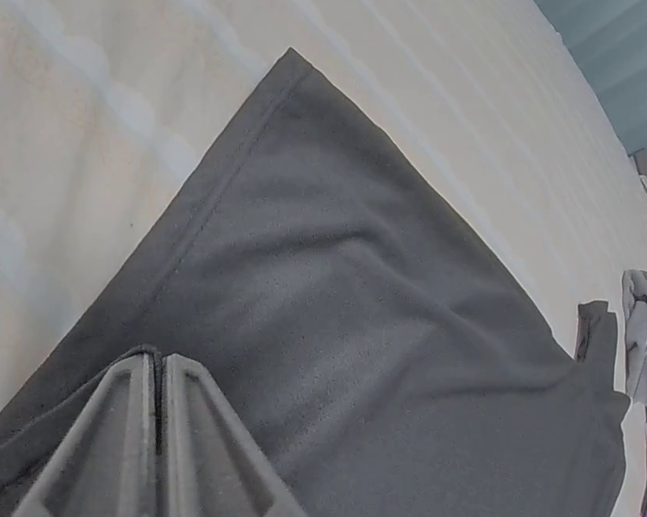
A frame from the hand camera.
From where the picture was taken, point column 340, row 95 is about 22.2 cm away.
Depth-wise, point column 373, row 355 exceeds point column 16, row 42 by 9.1 cm.
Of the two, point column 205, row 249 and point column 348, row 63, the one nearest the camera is point column 205, row 249.
